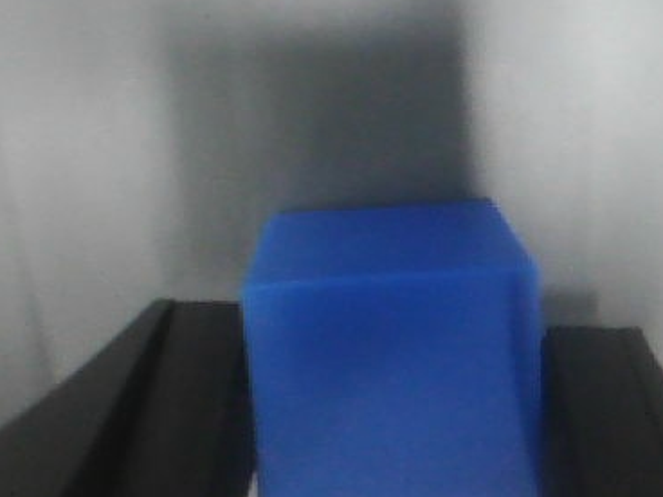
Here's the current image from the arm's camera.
Please tell me the depth of point (72, 47) as seen from the camera. Give it in meters.
Answer: Approximately 0.119 metres.
Please tell me the depth of point (611, 496) as seen from the camera. Give it in meters.
Answer: Approximately 0.087 metres.
Please tell me the depth of point (577, 117) as seen from the camera. Give it in meters.
Answer: Approximately 0.129 metres.
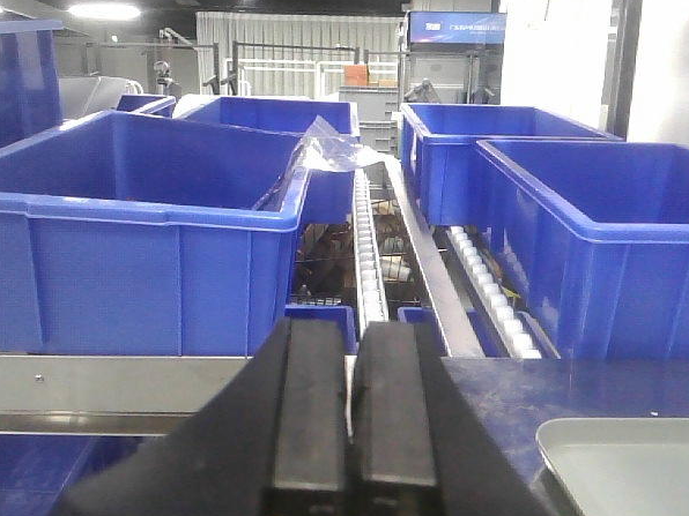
Please tell me the depth of point (589, 146) as seen from the camera. Give it in meters.
Answer: Approximately 0.924 metres.
Please tell me the depth of point (644, 450) as seen from the camera. Give it in meters.
Answer: Approximately 0.422 metres.
Please tell me the depth of point (481, 269) as seen from the camera. Give it in meters.
Answer: Approximately 0.838 metres.
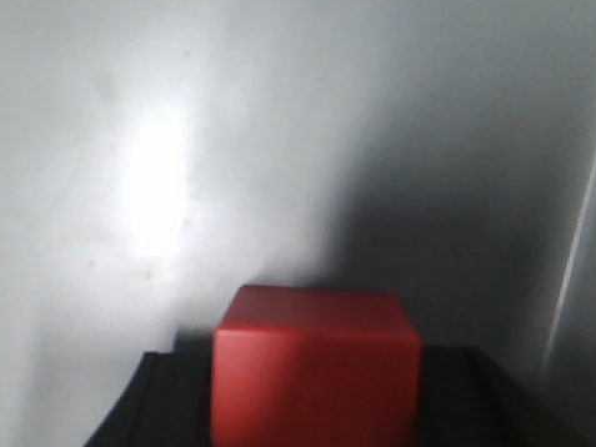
Please tell me the depth of point (146, 264) as seen from the camera. Give it in meters.
Answer: Approximately 0.145 metres.
Please tell me the depth of point (455, 201) as seen from the camera. Give it in meters.
Answer: Approximately 0.139 metres.
Please tell me the depth of point (487, 423) as seen from the camera. Give it in meters.
Answer: Approximately 0.100 metres.
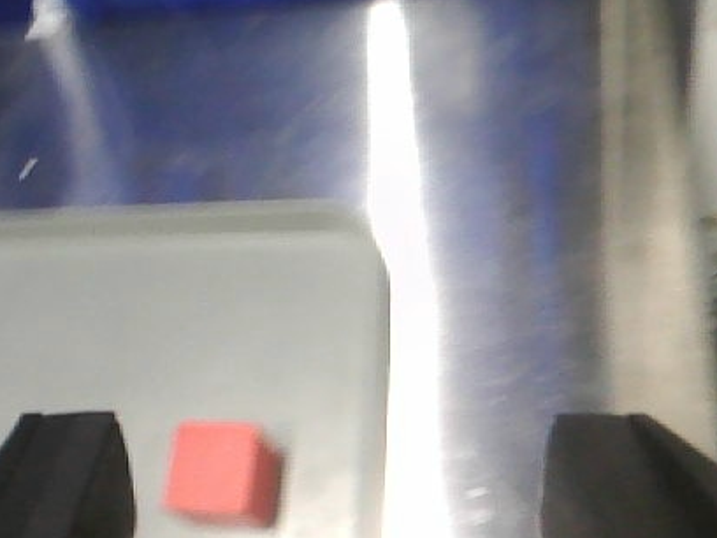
Please tell me the depth of point (74, 370) as seen from the camera. Give it in meters.
Answer: Approximately 0.421 metres.
Please tell me the depth of point (512, 48) as seen from the camera. Give it in meters.
Answer: Approximately 0.469 metres.
Please tell me the depth of point (4, 199) as seen from the camera. Give it in meters.
Answer: Approximately 0.482 metres.
